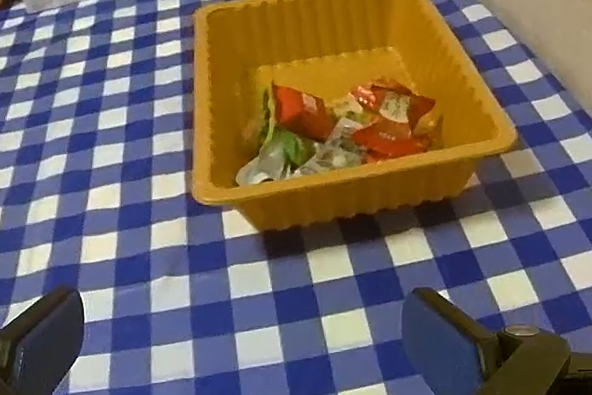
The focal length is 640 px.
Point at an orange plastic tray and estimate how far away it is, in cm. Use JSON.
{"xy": [341, 35], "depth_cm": 61.0}
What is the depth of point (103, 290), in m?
0.440
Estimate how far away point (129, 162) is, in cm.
54.9
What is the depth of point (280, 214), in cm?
43.6
